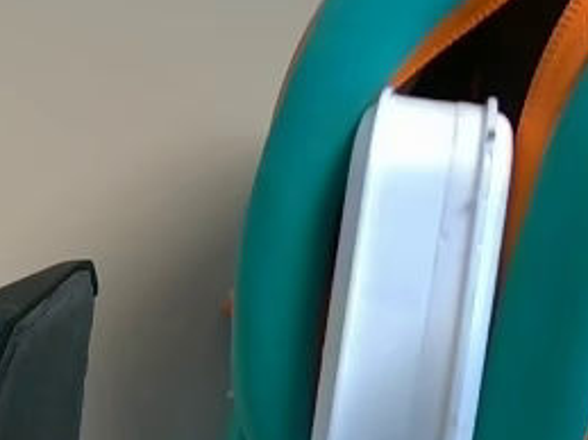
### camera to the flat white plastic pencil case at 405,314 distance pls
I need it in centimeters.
approximately 16.3 centimeters

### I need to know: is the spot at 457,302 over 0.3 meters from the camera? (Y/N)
N

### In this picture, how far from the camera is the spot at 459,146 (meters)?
approximately 0.161 meters

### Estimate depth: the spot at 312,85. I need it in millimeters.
approximately 176 millimeters

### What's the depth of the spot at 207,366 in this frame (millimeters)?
approximately 367 millimeters

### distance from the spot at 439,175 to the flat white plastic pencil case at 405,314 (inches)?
approximately 1.0 inches

